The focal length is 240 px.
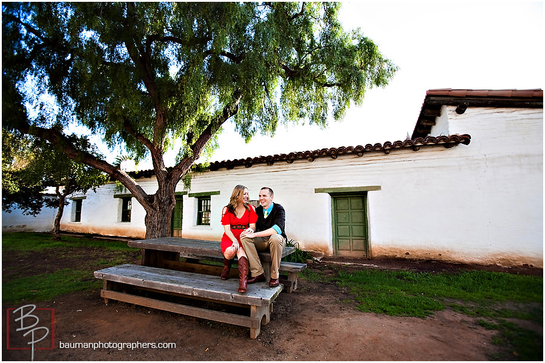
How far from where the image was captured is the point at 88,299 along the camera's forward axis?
3238 mm

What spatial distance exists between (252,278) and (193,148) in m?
3.33

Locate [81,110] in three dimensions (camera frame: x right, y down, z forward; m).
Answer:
(-3.06, -1.14, 3.89)

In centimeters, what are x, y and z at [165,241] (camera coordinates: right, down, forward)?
(-169, 94, 385)

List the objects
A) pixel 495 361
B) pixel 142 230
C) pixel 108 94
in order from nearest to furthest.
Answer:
pixel 495 361
pixel 108 94
pixel 142 230

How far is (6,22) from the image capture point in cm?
191

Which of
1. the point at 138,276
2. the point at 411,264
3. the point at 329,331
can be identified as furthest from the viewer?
the point at 411,264

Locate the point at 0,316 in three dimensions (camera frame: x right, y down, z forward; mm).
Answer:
(-1758, 876, 1574)

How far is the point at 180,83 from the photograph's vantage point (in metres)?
4.24

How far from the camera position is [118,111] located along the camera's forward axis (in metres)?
3.88

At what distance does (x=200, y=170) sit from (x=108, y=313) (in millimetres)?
5502

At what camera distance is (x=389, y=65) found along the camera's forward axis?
529 centimetres

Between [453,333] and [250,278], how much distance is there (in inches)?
82.0

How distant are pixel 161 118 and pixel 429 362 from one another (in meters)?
4.98

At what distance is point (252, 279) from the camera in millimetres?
2723

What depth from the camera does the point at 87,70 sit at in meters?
3.49

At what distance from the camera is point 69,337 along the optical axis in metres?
2.29

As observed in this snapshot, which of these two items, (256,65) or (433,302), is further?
(256,65)

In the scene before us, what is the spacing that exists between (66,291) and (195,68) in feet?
12.6

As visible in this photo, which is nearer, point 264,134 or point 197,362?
point 197,362

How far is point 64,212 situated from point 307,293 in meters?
13.3

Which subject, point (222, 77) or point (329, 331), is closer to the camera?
point (329, 331)

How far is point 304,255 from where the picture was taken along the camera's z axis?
584 cm
